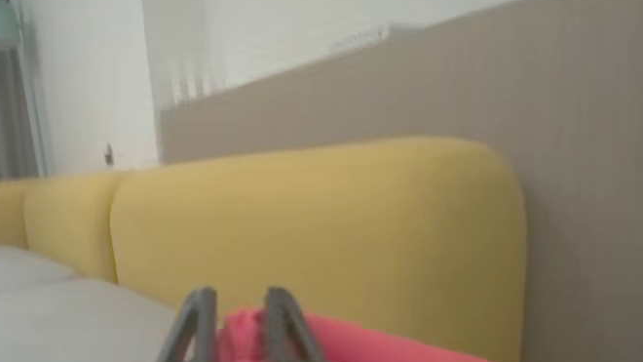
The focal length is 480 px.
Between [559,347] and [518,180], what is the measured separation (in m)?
0.294

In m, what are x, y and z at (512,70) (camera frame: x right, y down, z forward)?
(0.312, -0.176, 0.893)

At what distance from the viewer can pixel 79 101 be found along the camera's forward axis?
7.728 ft

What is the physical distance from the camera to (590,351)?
813 millimetres

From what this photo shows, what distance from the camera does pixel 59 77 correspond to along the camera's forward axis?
2544 millimetres

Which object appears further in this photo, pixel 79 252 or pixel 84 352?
pixel 79 252

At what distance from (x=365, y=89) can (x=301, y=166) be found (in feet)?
1.058

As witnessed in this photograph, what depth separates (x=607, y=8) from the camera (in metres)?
0.796

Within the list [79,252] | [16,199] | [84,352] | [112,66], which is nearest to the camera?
[84,352]

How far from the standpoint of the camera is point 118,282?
143.2cm

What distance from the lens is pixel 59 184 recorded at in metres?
1.871

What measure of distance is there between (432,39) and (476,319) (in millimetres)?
531

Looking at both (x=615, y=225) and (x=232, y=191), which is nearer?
(x=615, y=225)

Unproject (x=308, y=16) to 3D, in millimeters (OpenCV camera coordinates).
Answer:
(-48, -507, 1611)

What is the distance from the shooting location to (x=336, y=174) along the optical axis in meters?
0.781

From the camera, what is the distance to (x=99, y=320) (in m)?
0.906

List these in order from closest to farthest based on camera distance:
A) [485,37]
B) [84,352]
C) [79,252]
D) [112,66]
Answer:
[84,352]
[485,37]
[79,252]
[112,66]

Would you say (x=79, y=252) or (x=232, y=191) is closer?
(x=232, y=191)

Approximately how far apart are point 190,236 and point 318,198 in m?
0.406

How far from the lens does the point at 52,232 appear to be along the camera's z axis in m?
1.882

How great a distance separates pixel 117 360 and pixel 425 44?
80.3 cm

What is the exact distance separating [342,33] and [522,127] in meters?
0.769

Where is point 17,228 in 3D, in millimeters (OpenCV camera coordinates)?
(-1570, 226, 2255)
